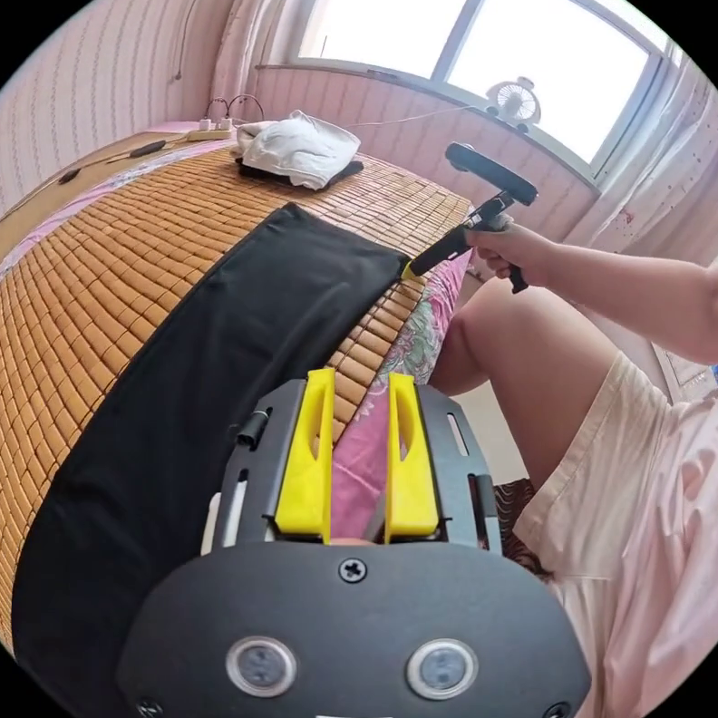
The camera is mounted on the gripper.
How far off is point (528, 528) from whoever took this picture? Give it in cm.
About 22.9 centimeters from the camera.

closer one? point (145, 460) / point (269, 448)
Pretty sure it's point (269, 448).

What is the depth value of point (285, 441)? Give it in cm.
It's roughly 8.1 centimeters from the lens.

